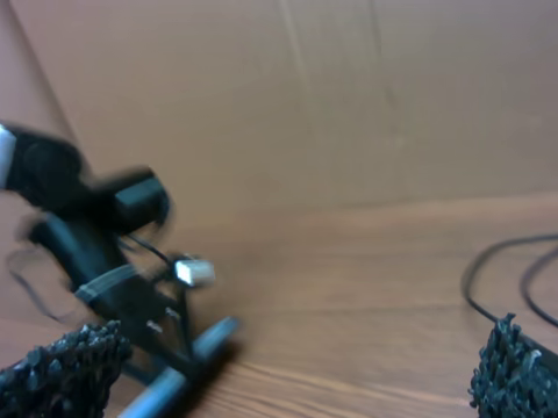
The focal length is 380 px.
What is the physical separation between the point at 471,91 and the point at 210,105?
1.527 ft

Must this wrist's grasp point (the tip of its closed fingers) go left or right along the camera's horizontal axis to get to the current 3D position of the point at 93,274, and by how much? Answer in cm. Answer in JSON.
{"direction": "left", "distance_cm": 17.7}

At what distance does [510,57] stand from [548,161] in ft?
0.513

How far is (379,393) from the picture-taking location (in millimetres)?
323

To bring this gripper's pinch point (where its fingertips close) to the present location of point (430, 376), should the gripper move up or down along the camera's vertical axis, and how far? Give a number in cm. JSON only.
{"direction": "down", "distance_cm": 11.2}

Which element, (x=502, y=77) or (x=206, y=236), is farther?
(x=206, y=236)

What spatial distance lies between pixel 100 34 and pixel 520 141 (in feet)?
2.647

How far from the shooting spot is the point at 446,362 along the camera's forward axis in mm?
326

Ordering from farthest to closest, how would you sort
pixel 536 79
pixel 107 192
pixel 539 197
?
pixel 539 197 → pixel 536 79 → pixel 107 192

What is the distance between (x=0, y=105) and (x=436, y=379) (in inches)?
39.40

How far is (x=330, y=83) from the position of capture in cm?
60.9

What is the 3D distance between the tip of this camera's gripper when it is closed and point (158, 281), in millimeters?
314

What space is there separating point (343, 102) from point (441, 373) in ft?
1.431

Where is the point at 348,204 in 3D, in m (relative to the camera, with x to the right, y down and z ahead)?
(0.129, -0.008, 0.694)

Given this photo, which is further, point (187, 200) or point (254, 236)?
point (187, 200)

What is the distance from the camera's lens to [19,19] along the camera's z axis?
2.893ft

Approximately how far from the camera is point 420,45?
52.3 centimetres

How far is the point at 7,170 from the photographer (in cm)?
32.8

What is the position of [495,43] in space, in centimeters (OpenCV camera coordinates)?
(28.8, -22.0, 47.8)

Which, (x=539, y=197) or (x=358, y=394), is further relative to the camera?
(x=539, y=197)

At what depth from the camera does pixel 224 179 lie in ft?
2.659

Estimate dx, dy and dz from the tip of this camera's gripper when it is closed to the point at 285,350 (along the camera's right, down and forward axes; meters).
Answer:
(0.001, 0.119, 0.316)

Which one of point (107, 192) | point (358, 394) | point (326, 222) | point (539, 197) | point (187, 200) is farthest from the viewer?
point (187, 200)

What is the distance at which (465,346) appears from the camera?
33.4cm

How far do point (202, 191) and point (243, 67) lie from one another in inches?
11.77

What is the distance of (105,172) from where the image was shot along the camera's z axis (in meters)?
0.994

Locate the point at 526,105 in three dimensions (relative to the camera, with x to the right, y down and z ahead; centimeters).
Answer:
(33.8, -14.3, 49.0)
